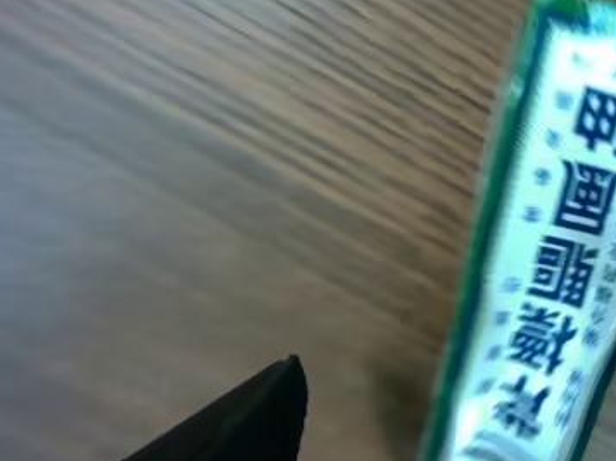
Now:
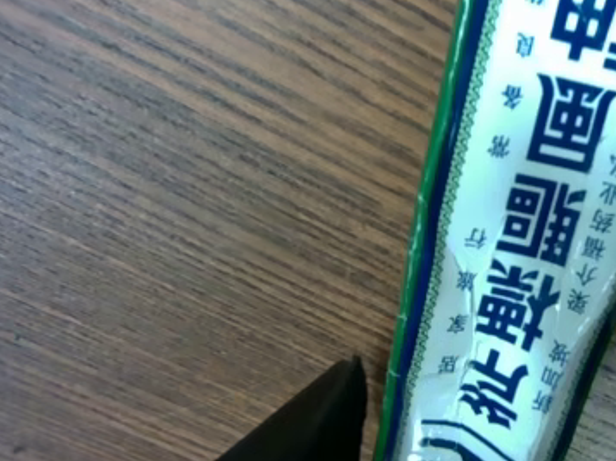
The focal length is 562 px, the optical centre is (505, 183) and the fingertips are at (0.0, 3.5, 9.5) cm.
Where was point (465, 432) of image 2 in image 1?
[496, 444]
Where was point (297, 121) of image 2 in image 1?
[359, 182]
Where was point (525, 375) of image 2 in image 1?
[547, 396]
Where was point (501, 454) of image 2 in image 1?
out of view
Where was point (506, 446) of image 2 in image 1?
[529, 456]
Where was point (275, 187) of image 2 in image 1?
[337, 236]
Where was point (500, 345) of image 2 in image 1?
[528, 371]
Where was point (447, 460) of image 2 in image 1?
out of view
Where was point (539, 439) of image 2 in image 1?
[557, 451]
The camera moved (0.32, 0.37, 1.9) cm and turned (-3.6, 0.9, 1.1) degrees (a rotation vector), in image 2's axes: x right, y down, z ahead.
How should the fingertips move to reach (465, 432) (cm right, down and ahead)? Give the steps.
Match in image 1: (496, 444)
Lens distortion: small
Without the rotation = (496, 444) rotated by (3.6, -0.9, -1.1) degrees = (492, 403)
Disparity in y = 403 − 432 = -29 px
Pixels from centre = 403 − 183 = 220 px
Depth = (focal length × move down − pixels from centre × move ahead) / disparity = (562 × 0.37 − 220 × 1.9) / (-29) = (207.94 − 418) / (-29) = -210.06 / (-29) = 7.2 cm
Right of the camera = (x − centre x) × depth / focal length = (465 − 505) × 7.2 / 562 = -0.5 cm
Down from the camera = (y − centre y) × depth / focal length = (432 − 183) × 7.2 / 562 = 3.2 cm
From the fingertips = (right, down, depth) − fingertips = (-0.5, 3.2, 7.2) − (0.0, 3.5, 9.5) = (-0.5, -0.3, -2.3) cm
Between the fingers? maybe
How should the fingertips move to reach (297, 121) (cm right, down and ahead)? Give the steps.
Match in image 1: (359, 182)
Lens distortion: small
Without the rotation = (359, 182) rotated by (3.6, -0.9, -1.1) degrees = (349, 149)
Disparity in x = 349 − 297 = 52 px
Pixels from centre = 349 − 505 = -156 px
Depth = (focal length × move right − pixels from centre × move ahead) / disparity = (562 × 0.32 − (-156) × 1.9) / 52 = (179.84 − (-296.4)) / 52 = 476.24 / 52 = 9.2 cm
Right of the camera = (x − centre x) × depth / focal length = (297 − 505) × 9.2 / 562 = -3.4 cm
Down from the camera = (y − centre y) × depth / focal length = (121 − 183) × 9.2 / 562 = -1.0 cm
From the fingertips = (right, down, depth) − fingertips = (-3.4, -1.0, 9.2) − (0.0, 3.5, 9.5) = (-3.4, -4.5, -0.3) cm
Between the fingers? no
